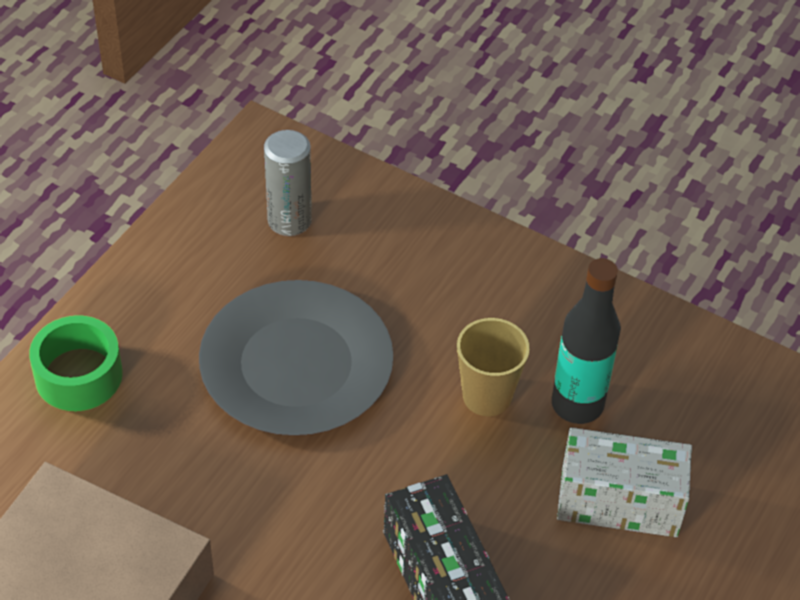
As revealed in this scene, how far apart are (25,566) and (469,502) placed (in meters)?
0.467

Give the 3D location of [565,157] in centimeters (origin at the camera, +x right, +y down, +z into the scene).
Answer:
(33.4, -28.8, 342.0)

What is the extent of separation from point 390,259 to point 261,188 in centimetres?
19.4

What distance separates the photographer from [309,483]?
1818 mm

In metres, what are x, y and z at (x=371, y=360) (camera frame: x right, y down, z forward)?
(-0.032, 0.068, 1.909)

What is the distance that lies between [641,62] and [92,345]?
6.480 ft

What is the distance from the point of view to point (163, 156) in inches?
133.46

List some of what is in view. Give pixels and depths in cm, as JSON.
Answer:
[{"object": "can", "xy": [288, 182], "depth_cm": 196.0}, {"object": "cup", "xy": [491, 355], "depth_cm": 188.5}]

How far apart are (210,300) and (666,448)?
561mm

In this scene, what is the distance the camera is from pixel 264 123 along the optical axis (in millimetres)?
2156

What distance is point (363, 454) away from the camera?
1843 millimetres

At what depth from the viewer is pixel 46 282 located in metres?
3.177

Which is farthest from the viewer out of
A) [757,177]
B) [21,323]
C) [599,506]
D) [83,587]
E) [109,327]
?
[757,177]

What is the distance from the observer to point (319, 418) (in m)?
1.856

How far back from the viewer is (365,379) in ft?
6.210

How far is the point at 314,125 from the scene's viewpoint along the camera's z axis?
3.457 m

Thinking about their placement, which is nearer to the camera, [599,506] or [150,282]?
[599,506]
